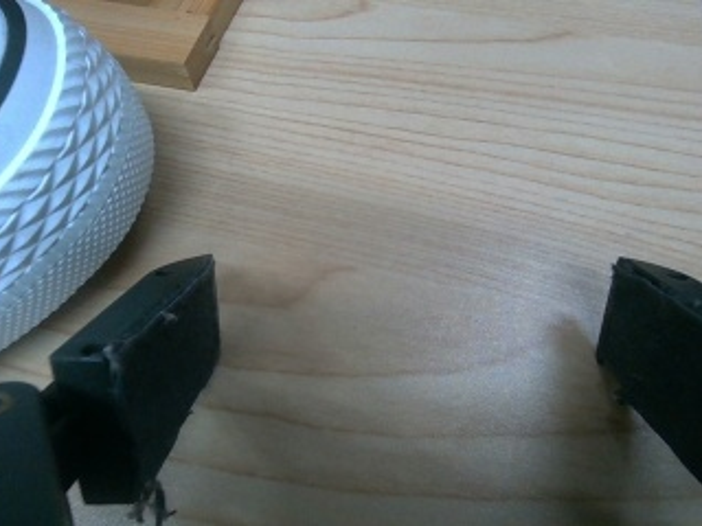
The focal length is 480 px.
### How far does the table @ (x=468, y=165) lie from the point of view of this shot in millimetres? Number only.
125

### What's the camera's distance to the spot at (x=507, y=279) in millimetres? Number only.
110

### I'm wondering how far the table @ (x=468, y=165) is from the spot at (x=547, y=193). Report lengths in millimetres. Number only.
21

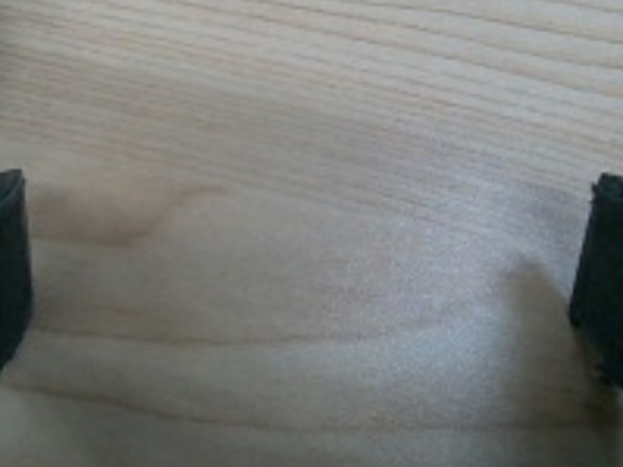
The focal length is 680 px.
### How far does the spot at (x=386, y=123) lie from the point of view of this shot in millimetres? Number only.
119

### What's the camera's distance to the spot at (x=565, y=205) in millimetres? Number only.
116

### I'm wondering how far the spot at (x=189, y=434) is from the spot at (x=565, y=205). Report lengths in millimetres. Number only.
70

